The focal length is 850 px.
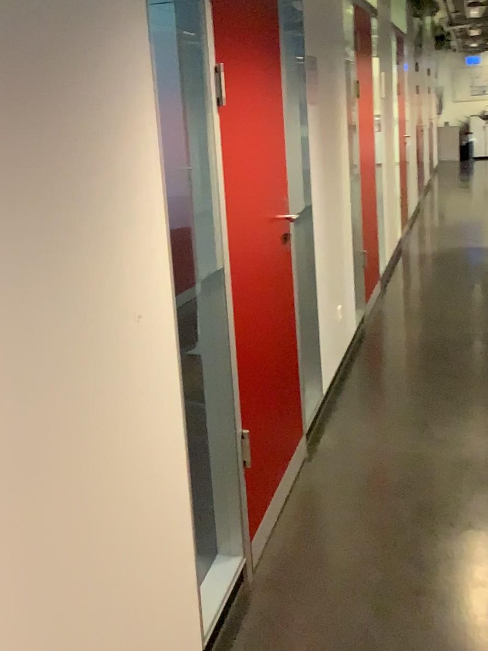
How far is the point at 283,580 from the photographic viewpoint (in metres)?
2.77

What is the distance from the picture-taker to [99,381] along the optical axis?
1700mm

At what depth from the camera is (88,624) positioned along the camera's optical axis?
1.65 metres

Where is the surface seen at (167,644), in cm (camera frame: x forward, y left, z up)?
(212, 19, -77)

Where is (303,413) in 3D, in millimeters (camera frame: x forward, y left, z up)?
(3801, -263, -385)

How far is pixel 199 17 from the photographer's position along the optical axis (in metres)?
2.47

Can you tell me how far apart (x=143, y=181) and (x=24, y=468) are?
80cm

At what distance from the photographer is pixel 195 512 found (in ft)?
8.30

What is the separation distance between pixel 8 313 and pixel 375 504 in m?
2.17

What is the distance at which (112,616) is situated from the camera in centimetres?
177

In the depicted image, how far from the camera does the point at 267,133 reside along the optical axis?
3.18 metres

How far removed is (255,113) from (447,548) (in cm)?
161

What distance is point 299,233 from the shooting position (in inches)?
145

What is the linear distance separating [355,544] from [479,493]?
60cm

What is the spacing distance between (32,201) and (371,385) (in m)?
3.36

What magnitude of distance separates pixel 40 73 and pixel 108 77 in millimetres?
295

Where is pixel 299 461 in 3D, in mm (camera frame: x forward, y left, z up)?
(3614, -232, -565)

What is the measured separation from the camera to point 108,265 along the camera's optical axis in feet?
5.68
